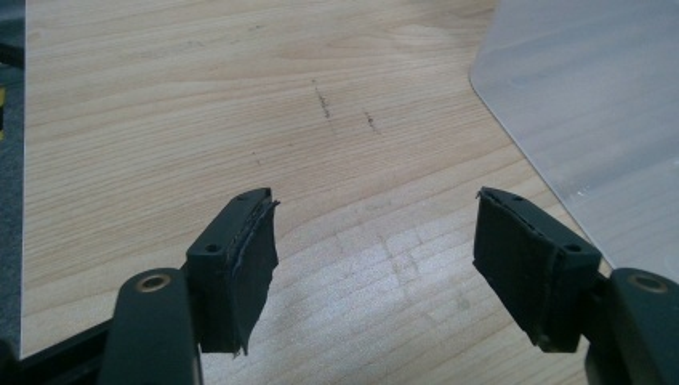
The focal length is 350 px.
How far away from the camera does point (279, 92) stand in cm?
19.6

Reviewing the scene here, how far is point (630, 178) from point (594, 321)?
11.2 cm

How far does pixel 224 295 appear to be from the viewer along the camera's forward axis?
6.9 centimetres

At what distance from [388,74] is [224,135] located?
0.101 meters

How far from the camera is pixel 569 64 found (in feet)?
0.474

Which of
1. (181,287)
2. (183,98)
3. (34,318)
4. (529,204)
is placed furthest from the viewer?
(183,98)

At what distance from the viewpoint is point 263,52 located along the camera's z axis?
21.1cm

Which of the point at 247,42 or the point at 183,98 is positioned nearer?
the point at 183,98

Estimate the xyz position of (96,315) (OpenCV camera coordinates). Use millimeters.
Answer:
(-97, 49, 138)

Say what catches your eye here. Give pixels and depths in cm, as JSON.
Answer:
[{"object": "bin", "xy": [591, 113], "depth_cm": 14.4}]

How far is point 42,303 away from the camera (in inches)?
5.45

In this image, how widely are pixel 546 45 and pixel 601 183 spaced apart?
67 millimetres

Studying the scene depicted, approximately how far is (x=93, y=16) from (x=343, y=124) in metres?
0.177

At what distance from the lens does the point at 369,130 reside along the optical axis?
0.612 ft

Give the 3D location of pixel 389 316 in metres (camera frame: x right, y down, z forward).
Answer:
(0.020, 0.051, 0.142)

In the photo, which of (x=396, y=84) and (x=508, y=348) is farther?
(x=396, y=84)

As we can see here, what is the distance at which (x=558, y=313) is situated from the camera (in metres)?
0.071

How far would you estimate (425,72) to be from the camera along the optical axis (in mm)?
208
